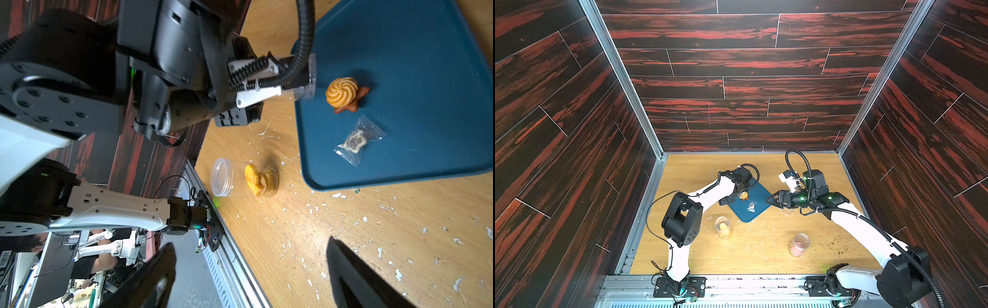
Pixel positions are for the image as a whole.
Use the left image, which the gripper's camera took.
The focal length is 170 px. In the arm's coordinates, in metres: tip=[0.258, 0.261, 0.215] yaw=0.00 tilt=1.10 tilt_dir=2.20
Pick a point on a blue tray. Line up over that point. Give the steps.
Blue tray: at (426, 67)
Going straight down, the gripper lands at: (371, 233)
Gap right in the picture ≈ 0.096 m
Gap up in the picture ≈ 0.179 m
Picture right, in the arm's axes = (cos(yaw), sin(yaw)) = (cos(0.00), sin(0.00)) = (1.000, 0.000)
Picture up, in the arm's axes = (-sin(yaw), cos(yaw)) = (0.000, 1.000)
Move = gap right × picture right + gap up × picture up = 0.096 × (1.000, 0.000) + 0.179 × (0.000, 1.000) = (0.096, 0.179) m
Goal = tip + move = (0.258, 0.261) + (0.096, 0.179) = (0.354, 0.440) m
Distance to move = √(0.096² + 0.179²) = 0.203 m
Lined up before moving (within 0.02 m)? 0.203 ≥ 0.02, so no
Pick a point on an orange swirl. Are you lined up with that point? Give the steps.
Orange swirl: at (342, 90)
Going straight down, the gripper lands at: (371, 233)
Gap right in the picture ≈ 0.014 m (as if seen from straight overhead; perspective puts the point's pixel left of the landing spot)
Gap up in the picture ≈ 0.171 m
Picture right, in the arm's axes = (cos(yaw), sin(yaw)) = (cos(0.00), sin(0.00)) = (1.000, 0.000)
Picture up, in the arm's axes = (-sin(yaw), cos(yaw)) = (0.000, 1.000)
Move = gap right × picture right + gap up × picture up = 0.014 × (1.000, 0.000) + 0.171 × (0.000, 1.000) = (0.014, 0.171) m
Goal = tip + move = (0.258, 0.261) + (0.014, 0.171) = (0.272, 0.432) m
Distance to move = √(0.014² + 0.171²) = 0.172 m
Lined up (within 0.02 m)? 0.172 ≥ 0.02, so no
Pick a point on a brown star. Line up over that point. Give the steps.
Brown star: at (360, 96)
Going straight down, the gripper lands at: (371, 233)
Gap right in the picture ≈ 0.026 m (as if seen from straight overhead; perspective puts the point's pixel left of the landing spot)
Gap up in the picture ≈ 0.170 m
Picture right, in the arm's axes = (cos(yaw), sin(yaw)) = (cos(0.00), sin(0.00)) = (1.000, 0.000)
Picture up, in the arm's axes = (-sin(yaw), cos(yaw)) = (0.000, 1.000)
Move = gap right × picture right + gap up × picture up = 0.026 × (1.000, 0.000) + 0.170 × (0.000, 1.000) = (0.026, 0.170) m
Goal = tip + move = (0.258, 0.261) + (0.026, 0.170) = (0.284, 0.431) m
Distance to move = √(0.026² + 0.170²) = 0.172 m
Lined up before moving (within 0.02 m)? 0.172 ≥ 0.02, so no
